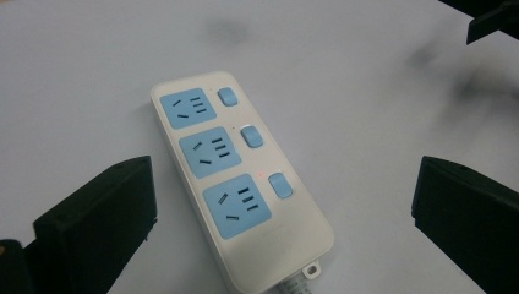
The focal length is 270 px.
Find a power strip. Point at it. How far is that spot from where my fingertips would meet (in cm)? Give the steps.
Where the fingertips would meet: at (282, 164), depth: about 11.4 cm
Power strip: at (267, 229), depth: about 16.2 cm
Ahead = object depth - fingertip depth = 16.2 - 11.4 = 4.8 cm
Right of the fingertips: about -0.5 cm
Down from the fingertips: about 4.3 cm
Distance = sqrt(ahead^2 + right^2 + down^2) = sqrt(4.8^2 + (-0.5)^2 + 4.3^2) = 6.5 cm
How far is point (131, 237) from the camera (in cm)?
7.3
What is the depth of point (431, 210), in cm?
8.0
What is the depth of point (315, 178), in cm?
22.2
